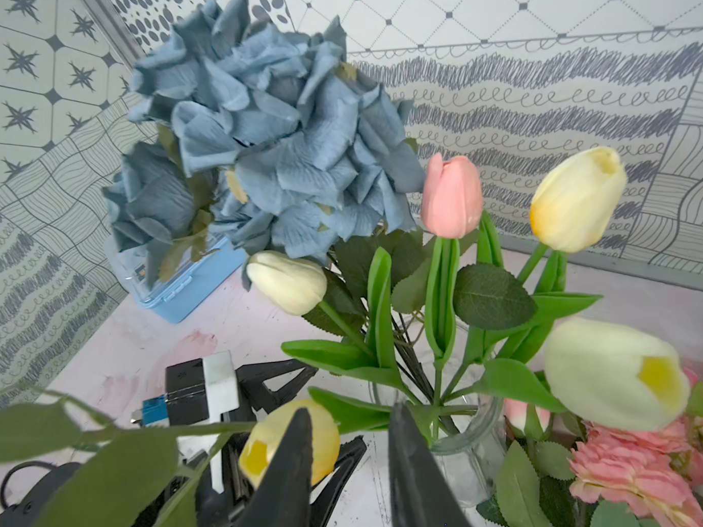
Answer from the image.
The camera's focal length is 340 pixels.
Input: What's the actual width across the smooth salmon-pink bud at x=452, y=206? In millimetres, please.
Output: Roughly 31 millimetres
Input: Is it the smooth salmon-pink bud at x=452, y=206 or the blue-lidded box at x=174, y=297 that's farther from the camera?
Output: The blue-lidded box
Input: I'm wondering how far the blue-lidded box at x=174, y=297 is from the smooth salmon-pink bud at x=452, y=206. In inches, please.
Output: Roughly 20.2 inches
